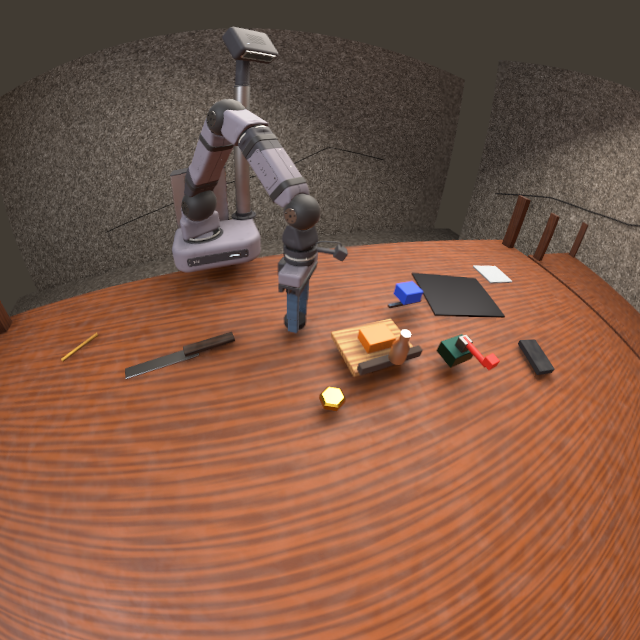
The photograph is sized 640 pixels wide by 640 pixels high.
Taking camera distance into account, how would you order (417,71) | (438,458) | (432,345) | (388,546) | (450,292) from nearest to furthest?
1. (388,546)
2. (438,458)
3. (432,345)
4. (450,292)
5. (417,71)

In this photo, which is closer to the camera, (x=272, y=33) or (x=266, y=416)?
(x=266, y=416)

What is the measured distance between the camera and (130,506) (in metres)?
0.331

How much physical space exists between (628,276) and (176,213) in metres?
3.068

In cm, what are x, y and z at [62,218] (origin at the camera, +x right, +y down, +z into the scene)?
(-259.1, -102.1, 178.4)

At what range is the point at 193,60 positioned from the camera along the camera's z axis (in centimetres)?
144.9

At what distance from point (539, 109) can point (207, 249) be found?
3148 mm

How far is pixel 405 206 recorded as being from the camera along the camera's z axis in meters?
3.308

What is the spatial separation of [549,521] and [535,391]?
365 millimetres

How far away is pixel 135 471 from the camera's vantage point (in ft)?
1.260

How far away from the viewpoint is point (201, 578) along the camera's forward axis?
0.875 ft

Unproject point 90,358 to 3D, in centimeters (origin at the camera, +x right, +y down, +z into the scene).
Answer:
(-62.0, 10.4, 56.2)

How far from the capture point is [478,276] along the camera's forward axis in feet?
3.372

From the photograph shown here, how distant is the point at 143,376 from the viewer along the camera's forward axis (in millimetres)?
550

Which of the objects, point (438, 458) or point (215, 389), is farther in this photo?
point (215, 389)

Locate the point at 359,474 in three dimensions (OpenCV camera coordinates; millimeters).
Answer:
(71, 276, 438)

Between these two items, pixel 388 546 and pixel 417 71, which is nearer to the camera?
pixel 388 546

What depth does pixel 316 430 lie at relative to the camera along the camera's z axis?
503 mm

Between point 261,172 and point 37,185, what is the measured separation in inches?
117.72

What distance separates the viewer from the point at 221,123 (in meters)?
0.457

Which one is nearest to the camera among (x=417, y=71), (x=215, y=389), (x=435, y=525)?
(x=435, y=525)

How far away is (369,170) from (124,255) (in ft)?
9.403

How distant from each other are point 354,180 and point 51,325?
302.7 centimetres
